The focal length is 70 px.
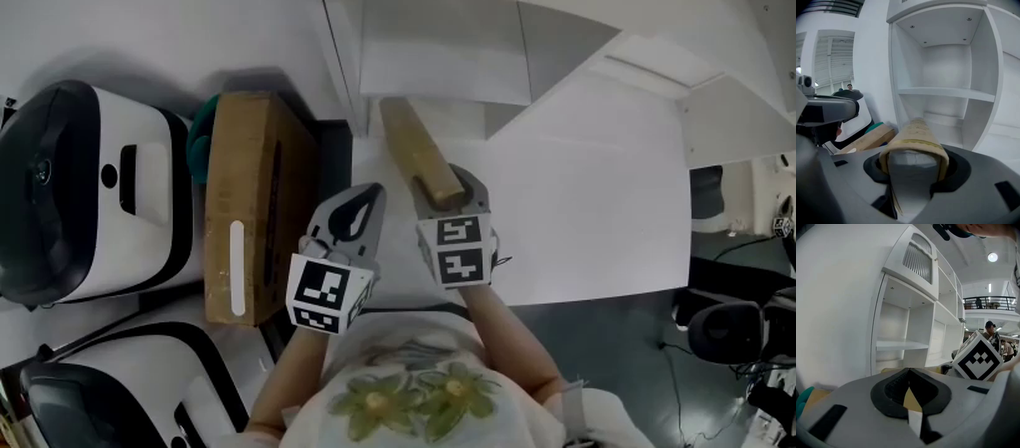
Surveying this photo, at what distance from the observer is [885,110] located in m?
0.745

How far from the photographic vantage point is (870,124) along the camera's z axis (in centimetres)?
73.2

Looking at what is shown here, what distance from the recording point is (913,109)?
0.307 m

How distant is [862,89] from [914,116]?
1.011 meters

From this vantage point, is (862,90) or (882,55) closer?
(882,55)

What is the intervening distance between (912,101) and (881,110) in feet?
2.022

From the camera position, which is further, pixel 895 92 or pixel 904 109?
pixel 904 109

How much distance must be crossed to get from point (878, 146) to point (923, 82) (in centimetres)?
55.9

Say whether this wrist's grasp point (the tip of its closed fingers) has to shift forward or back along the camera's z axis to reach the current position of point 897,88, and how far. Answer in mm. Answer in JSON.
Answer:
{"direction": "forward", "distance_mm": 95}

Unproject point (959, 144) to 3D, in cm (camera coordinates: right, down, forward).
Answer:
(23.8, 15.7, 23.9)

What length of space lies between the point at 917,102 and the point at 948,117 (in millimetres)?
215

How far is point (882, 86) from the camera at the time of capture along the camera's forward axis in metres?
0.632

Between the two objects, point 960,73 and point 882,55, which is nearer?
point 960,73

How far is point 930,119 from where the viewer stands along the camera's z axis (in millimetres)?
434

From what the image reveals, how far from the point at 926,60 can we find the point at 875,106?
76.5 centimetres

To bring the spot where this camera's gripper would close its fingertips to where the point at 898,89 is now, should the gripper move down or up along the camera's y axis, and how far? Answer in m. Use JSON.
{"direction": "up", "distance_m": 0.119}

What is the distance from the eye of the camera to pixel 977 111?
5.69 inches

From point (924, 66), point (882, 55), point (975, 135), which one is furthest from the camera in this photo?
point (882, 55)

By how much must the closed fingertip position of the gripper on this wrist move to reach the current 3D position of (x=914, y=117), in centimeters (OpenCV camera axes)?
(2.1, -2.4, 21.5)

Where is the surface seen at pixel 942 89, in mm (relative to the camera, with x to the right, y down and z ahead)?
(77, -53, 132)

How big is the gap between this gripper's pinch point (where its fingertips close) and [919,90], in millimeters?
122

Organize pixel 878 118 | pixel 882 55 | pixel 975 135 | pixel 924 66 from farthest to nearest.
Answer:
1. pixel 878 118
2. pixel 882 55
3. pixel 924 66
4. pixel 975 135

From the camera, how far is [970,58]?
179 mm

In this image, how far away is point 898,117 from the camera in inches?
9.93

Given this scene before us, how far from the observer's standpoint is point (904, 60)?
197mm

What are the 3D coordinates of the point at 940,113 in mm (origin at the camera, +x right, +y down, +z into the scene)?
(204, 13, 390)

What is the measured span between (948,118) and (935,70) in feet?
0.976
